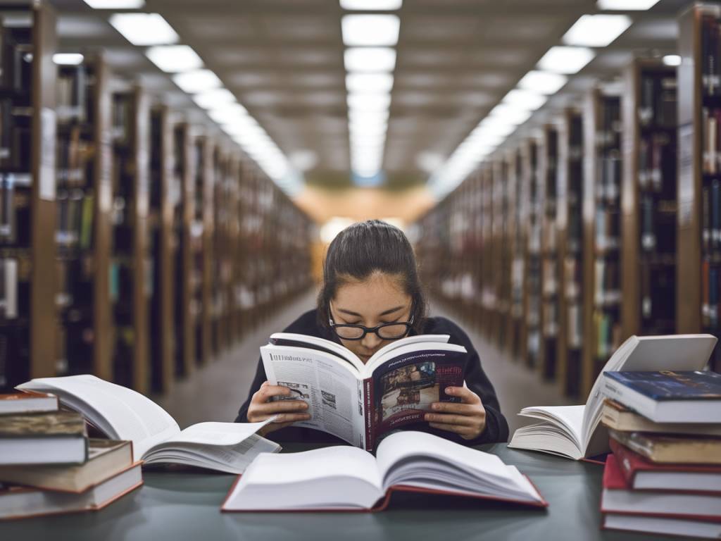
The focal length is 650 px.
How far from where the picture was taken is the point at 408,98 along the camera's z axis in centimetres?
793

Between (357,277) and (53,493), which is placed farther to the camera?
(357,277)

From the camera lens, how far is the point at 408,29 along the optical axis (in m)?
5.39

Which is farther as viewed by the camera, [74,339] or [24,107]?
[74,339]

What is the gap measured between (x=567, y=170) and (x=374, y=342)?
4.41 m

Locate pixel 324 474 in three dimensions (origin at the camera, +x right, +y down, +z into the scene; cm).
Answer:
(-6, 32, 101)

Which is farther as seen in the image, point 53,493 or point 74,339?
point 74,339

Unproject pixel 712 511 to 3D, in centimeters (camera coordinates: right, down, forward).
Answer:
(52, 35, 96)

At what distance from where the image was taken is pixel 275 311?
41.3 ft

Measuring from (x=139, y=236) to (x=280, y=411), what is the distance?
3.94 meters

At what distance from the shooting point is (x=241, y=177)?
9406mm

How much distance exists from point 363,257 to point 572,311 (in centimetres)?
415

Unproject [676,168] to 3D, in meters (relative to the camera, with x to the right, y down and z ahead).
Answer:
(2.08, -0.68, 4.27)

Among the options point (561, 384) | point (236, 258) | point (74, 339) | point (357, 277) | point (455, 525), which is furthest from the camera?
point (236, 258)

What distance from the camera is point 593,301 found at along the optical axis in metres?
4.93

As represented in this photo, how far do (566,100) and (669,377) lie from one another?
7566 mm

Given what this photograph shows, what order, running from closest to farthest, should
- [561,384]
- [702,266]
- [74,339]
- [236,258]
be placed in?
[702,266], [74,339], [561,384], [236,258]

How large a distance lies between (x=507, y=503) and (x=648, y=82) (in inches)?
153

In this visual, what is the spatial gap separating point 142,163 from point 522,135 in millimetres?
6986

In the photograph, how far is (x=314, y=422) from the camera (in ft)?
4.69

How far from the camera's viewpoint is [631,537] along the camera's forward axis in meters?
0.94

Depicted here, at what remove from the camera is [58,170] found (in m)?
4.26

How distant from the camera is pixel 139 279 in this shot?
498 cm
